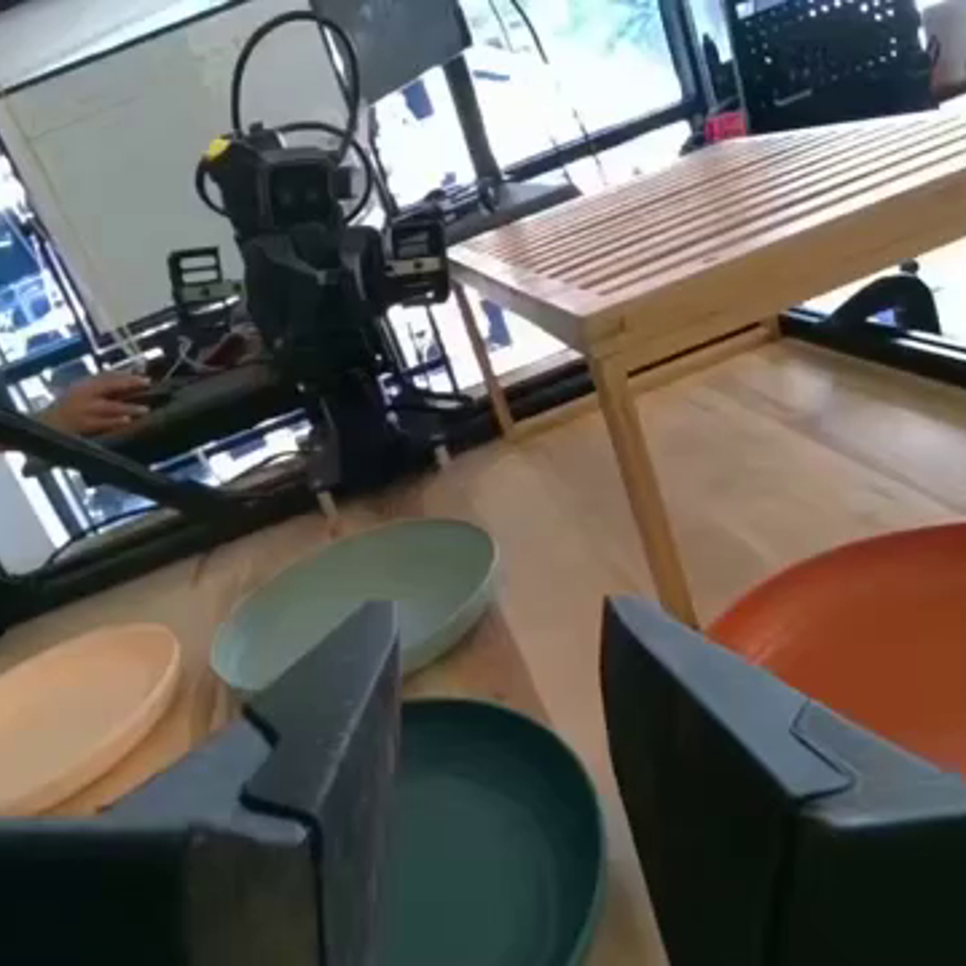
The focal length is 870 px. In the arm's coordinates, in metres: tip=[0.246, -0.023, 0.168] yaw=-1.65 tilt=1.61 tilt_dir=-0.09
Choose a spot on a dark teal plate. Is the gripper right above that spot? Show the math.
Dark teal plate: pixel (495, 860)
Going straight down, the gripper lands: below the image
Error right in the image ≈ -0.043 m
Error up in the image ≈ 0.158 m
Image right, in the arm's axes = (cos(yaw), sin(yaw)) = (cos(-1.65), sin(-1.65)) = (-0.079, -0.997)
Image up, in the arm's axes = (-sin(yaw), cos(yaw)) = (0.997, -0.079)
Move = error right × image right + error up × image up = -0.043 × (-0.079, -0.997) + 0.158 × (0.997, -0.079) = (0.161, 0.030) m
New position = tip + move = (0.246, -0.023) + (0.161, 0.030) = (0.407, 0.007) m
Distance to move = √(0.161² + 0.030²) = 0.164 m
Lined up (within 0.02 m)? 0.164 ≥ 0.02, so no
